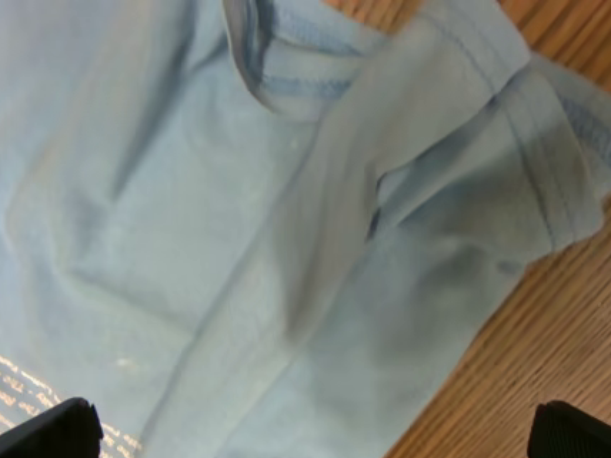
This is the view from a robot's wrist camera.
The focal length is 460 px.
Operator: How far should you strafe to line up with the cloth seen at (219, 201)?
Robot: 4.1 cm left.
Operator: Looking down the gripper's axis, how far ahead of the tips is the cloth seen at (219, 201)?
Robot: 11.6 cm.
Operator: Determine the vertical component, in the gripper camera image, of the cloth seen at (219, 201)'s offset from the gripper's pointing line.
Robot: 1.0 cm up.
